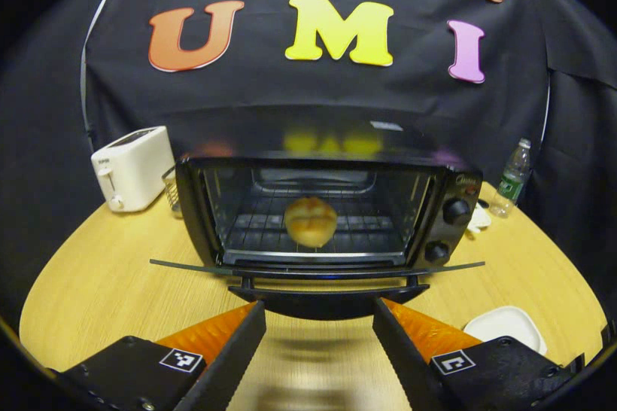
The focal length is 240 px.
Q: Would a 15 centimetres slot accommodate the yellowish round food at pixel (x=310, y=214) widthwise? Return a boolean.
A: true
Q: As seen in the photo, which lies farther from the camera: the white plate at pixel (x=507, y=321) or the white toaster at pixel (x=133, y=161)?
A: the white toaster
